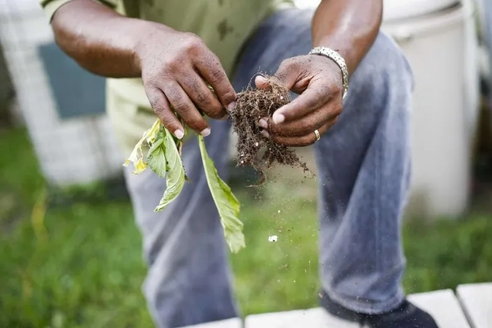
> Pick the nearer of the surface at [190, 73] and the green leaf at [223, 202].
The surface at [190, 73]
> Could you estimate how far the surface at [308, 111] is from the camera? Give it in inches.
Roughly 30.3 inches
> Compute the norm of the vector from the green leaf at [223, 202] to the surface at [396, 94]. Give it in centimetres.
Roughly 23.6 centimetres
